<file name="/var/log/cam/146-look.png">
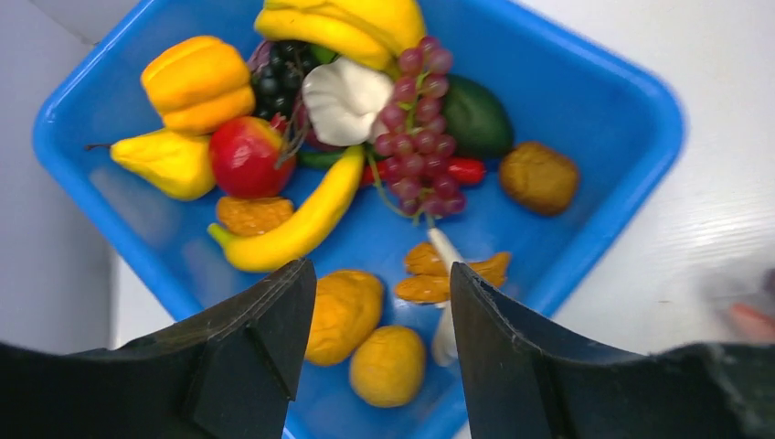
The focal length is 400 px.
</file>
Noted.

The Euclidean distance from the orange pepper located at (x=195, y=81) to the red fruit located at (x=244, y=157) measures 2.8 inches.
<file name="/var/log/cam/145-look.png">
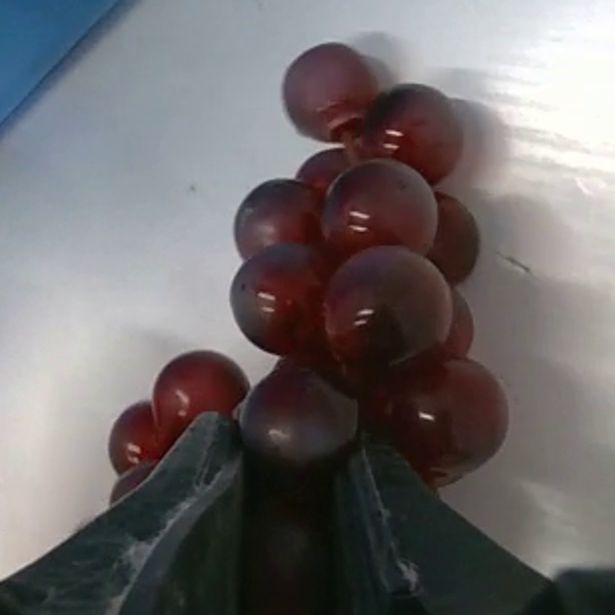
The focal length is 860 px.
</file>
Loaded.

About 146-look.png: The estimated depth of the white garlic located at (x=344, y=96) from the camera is 12.5 inches.
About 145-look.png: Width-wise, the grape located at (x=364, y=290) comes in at 0.8 inches.
